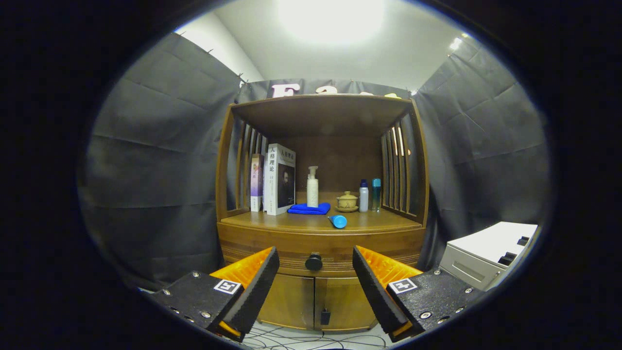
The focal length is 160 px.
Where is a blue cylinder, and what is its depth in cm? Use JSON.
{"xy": [337, 220], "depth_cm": 35.6}
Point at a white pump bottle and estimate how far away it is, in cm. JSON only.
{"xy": [312, 181], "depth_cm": 60.4}
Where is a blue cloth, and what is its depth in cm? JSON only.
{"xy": [299, 208], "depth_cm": 55.3}
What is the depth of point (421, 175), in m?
0.340
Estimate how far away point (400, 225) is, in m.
0.346
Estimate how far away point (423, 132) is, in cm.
32.8
